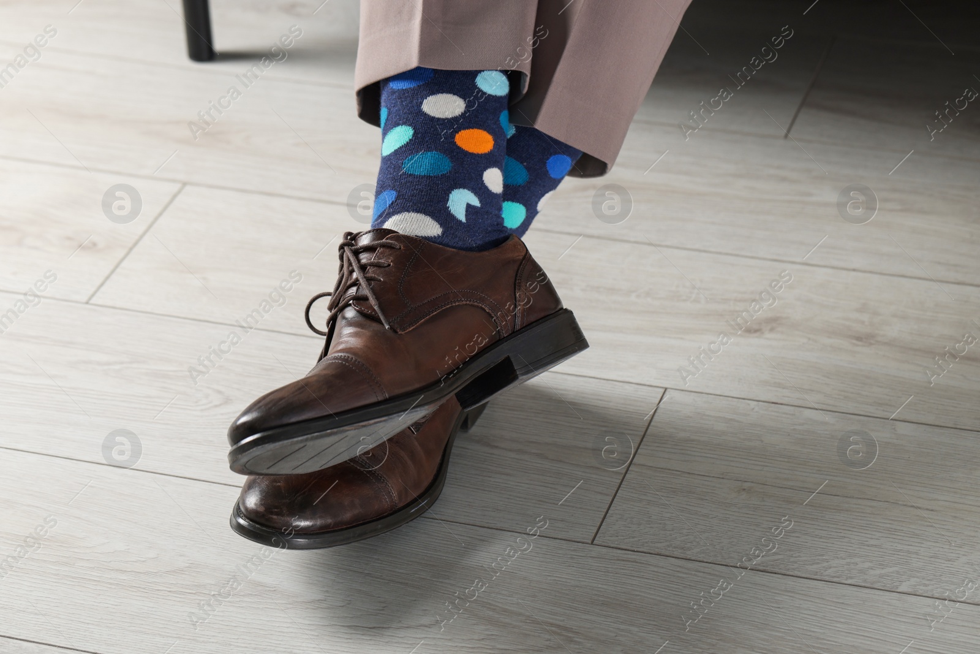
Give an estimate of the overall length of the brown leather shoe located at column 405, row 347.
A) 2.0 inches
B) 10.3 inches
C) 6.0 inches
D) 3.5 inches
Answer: B
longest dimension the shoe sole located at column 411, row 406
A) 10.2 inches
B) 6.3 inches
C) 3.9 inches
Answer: A
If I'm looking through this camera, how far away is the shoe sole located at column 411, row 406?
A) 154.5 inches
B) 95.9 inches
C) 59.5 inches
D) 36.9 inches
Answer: D
